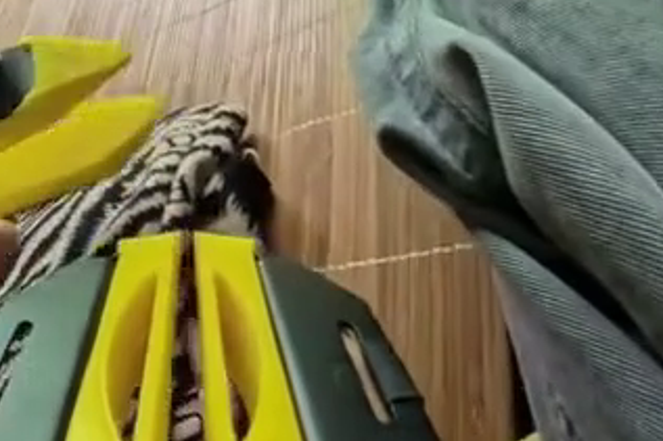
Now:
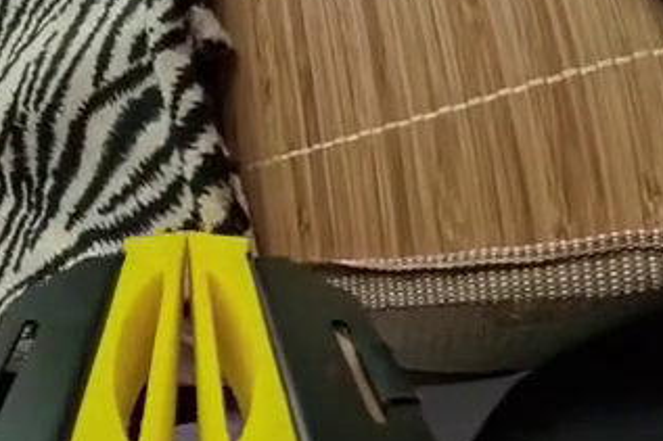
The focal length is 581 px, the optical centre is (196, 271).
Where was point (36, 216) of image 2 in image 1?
out of view
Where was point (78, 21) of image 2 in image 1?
out of view
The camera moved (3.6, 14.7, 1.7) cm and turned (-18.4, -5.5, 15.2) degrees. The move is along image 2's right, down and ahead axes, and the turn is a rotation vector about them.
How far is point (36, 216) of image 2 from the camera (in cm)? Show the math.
Match in image 1: out of view, so can't triangulate
Estimated depth ~ 23.6 cm
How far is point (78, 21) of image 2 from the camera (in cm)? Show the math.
Match in image 1: out of view, so can't triangulate
Estimated depth ~ 19.9 cm
